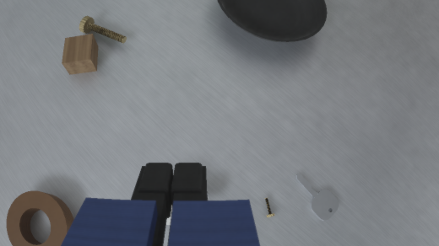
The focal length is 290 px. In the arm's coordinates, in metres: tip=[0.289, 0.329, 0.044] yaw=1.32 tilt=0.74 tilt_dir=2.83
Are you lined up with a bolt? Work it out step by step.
Bolt: at (269, 209)
Going straight down, the gripper lands at: (181, 199)
Error right in the picture: about 0.074 m
Error up in the picture: about -0.009 m
Picture right, in the arm's axes = (cos(yaw), sin(yaw)) = (cos(1.32), sin(1.32)) = (0.248, 0.969)
Picture up, in the arm's axes = (-sin(yaw), cos(yaw)) = (-0.969, 0.248)
Move = error right * picture right + error up * picture up = 0.074 * (0.248, 0.969) + (-0.009) * (-0.969, 0.248) = (0.027, 0.069) m
New position = tip + move = (0.289, 0.329) + (0.027, 0.069) = (0.316, 0.398) m
Distance to move = sqrt(0.027^2 + 0.069^2) = 0.074 m
Lined up (within 0.02 m)? 0.074 >= 0.02, so no
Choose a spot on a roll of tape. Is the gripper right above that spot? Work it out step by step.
Roll of tape: at (23, 220)
Going straight down, the gripper lands at: (181, 199)
Error right in the picture: about -0.141 m
Error up in the picture: about -0.026 m
Picture right, in the arm's axes = (cos(yaw), sin(yaw)) = (cos(1.32), sin(1.32)) = (0.248, 0.969)
Picture up, in the arm's axes = (-sin(yaw), cos(yaw)) = (-0.969, 0.248)
Move = error right * picture right + error up * picture up = -0.141 * (0.248, 0.969) + (-0.026) * (-0.969, 0.248) = (-0.010, -0.143) m
New position = tip + move = (0.289, 0.329) + (-0.010, -0.143) = (0.279, 0.186) m
Distance to move = sqrt((-0.010)^2 + (-0.143)^2) = 0.143 m
Lined up (within 0.02 m)? 0.143 >= 0.02, so no
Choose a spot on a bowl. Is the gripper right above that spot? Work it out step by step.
Bowl: at (271, 1)
Going straight down, the gripper lands at: (181, 199)
Error right in the picture: about 0.103 m
Error up in the picture: about 0.225 m
Picture right, in the arm's axes = (cos(yaw), sin(yaw)) = (cos(1.32), sin(1.32)) = (0.248, 0.969)
Picture up, in the arm's axes = (-sin(yaw), cos(yaw)) = (-0.969, 0.248)
Move = error right * picture right + error up * picture up = 0.103 * (0.248, 0.969) + 0.225 * (-0.969, 0.248) = (-0.192, 0.156) m
New position = tip + move = (0.289, 0.329) + (-0.192, 0.156) = (0.097, 0.485) m
Distance to move = sqrt((-0.192)^2 + 0.156^2) = 0.247 m
Lined up (within 0.02 m)? 0.247 >= 0.02, so no
